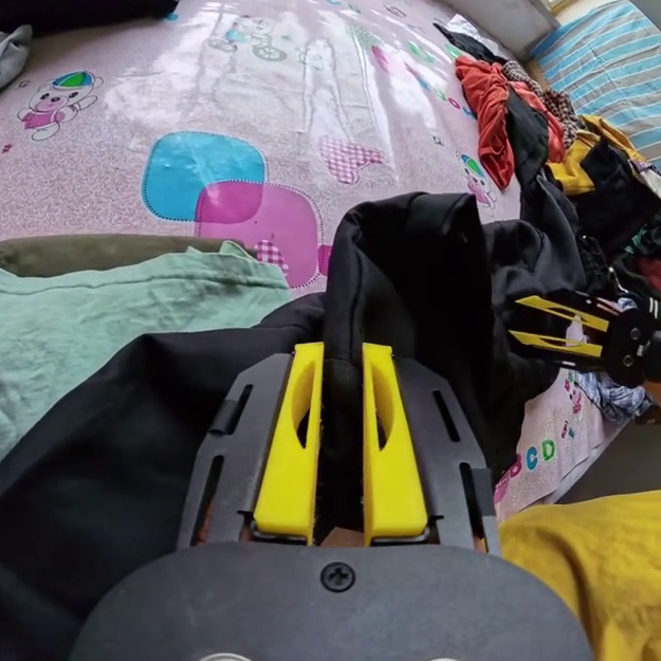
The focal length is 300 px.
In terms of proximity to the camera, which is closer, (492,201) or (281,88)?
(281,88)

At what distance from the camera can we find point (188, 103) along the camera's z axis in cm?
30.1

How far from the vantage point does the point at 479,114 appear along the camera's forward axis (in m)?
0.579

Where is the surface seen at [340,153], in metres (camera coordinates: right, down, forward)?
(0.014, -0.250, 0.382)

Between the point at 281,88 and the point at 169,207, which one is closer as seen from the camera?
the point at 169,207

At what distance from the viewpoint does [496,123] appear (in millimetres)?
541

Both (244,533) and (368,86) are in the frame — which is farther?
(368,86)

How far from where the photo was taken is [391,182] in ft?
1.351

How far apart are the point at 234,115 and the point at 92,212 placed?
0.711 feet

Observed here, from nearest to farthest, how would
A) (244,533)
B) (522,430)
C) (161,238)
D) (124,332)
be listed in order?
1. (244,533)
2. (124,332)
3. (161,238)
4. (522,430)

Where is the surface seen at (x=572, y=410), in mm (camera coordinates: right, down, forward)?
(592, 184, 565)

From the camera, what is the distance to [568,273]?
1.781 feet

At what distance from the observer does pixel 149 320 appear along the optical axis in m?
0.191

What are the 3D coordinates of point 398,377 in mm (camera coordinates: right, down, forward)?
(24, 16, 101)

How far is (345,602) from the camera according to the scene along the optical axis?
3.9cm

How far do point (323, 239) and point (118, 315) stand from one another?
234 mm

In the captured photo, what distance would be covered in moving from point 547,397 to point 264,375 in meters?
0.633

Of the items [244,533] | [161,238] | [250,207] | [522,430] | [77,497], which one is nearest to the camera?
[244,533]

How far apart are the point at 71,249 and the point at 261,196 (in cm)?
20.8

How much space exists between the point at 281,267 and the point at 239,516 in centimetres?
28.1

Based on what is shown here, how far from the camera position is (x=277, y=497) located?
6.4cm

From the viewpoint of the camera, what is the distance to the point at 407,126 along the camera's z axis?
467 mm

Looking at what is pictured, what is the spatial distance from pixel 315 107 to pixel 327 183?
15.3cm
